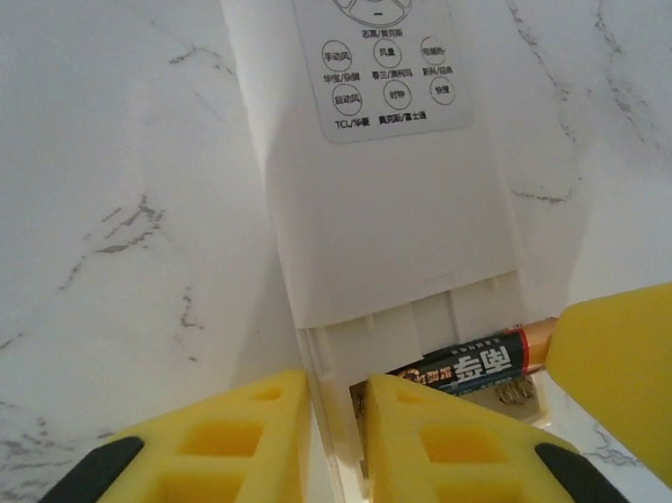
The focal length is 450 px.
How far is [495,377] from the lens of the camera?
94 millimetres

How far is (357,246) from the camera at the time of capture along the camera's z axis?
85mm

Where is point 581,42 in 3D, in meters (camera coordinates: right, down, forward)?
(0.076, -0.065, 0.138)

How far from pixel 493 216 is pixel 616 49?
9.3 centimetres

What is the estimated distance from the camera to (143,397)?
8.4 centimetres

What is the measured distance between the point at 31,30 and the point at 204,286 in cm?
5.7

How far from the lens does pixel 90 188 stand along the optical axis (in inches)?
3.31

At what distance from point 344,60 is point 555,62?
8.2 centimetres

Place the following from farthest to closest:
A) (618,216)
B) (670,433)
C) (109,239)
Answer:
(618,216) → (109,239) → (670,433)

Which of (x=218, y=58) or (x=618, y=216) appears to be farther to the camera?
(x=618, y=216)

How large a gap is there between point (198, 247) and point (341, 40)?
0.160ft

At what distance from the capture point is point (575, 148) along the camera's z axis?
133 mm

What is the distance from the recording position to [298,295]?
85 mm

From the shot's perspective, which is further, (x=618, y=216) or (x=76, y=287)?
(x=618, y=216)

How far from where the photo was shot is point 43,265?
0.080 m

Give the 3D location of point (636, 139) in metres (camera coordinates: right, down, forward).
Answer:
(0.097, -0.036, 0.144)

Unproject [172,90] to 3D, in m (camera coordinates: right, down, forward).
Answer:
(-0.033, -0.033, 0.091)

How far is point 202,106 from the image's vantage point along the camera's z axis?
0.306ft

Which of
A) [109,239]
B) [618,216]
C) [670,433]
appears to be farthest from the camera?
[618,216]

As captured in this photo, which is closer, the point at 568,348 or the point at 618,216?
the point at 568,348

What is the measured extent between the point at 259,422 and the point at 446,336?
0.044 metres

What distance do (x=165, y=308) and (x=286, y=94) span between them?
47 millimetres

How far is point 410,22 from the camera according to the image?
92 mm
